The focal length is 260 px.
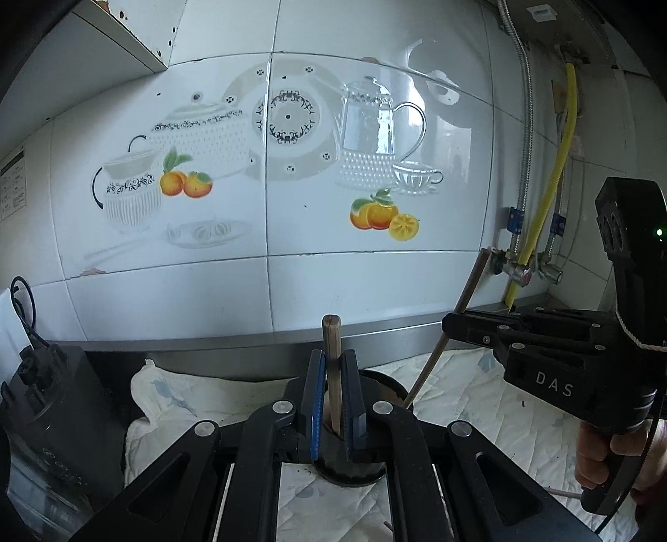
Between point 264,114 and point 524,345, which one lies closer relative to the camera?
point 524,345

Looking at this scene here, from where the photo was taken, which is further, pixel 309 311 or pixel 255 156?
pixel 309 311

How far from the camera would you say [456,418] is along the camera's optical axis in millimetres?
331

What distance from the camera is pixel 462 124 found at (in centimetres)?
27.6

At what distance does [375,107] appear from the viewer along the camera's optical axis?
246 mm

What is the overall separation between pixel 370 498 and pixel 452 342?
0.294 metres

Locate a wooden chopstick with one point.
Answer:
[332,346]

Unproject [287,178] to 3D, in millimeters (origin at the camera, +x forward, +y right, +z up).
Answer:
(263, -52, 123)

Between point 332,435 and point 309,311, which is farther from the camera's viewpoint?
point 309,311

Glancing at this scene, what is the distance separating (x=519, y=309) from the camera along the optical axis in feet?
1.446

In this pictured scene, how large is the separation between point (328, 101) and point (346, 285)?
23.5 centimetres

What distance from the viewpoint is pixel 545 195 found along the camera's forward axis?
0.313 meters

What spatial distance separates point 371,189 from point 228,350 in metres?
0.273

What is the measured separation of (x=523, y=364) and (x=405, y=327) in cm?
28.6

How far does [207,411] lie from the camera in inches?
12.45

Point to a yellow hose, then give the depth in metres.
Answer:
(546,200), 0.313 metres

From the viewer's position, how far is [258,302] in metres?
0.320

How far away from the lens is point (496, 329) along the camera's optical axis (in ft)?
0.417

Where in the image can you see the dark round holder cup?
(386,386)

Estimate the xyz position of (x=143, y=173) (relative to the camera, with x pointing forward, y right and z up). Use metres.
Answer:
(0.210, -0.217, 0.133)
